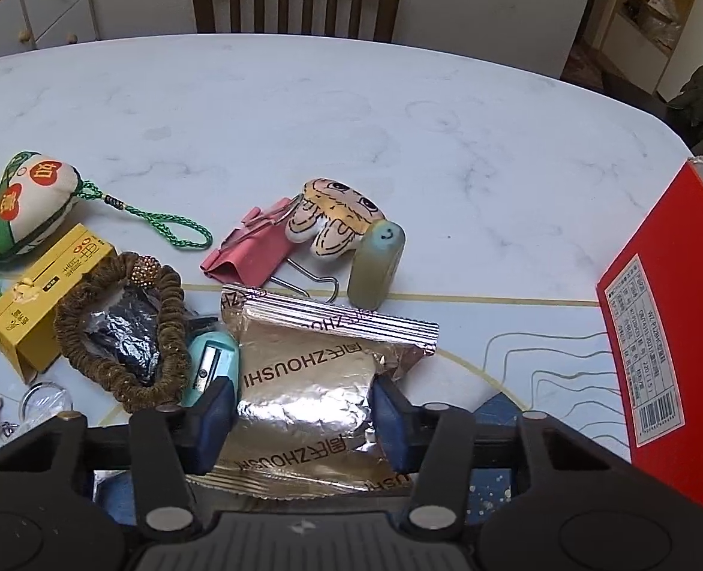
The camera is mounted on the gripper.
### Which is nearer to the camera, would you say: pixel (387, 321) or pixel (302, 486)?
Pixel (302, 486).

### How far into the scene is pixel (662, 188), counting from the camera? I need it in cm.
33.9 cm.

### I want to know how far pixel (387, 321) is from pixel (198, 314). I need it in cm.
9.0 cm.

### how far away is pixel (459, 246) from the camera in this shot
I need it in cm.
26.1 cm.

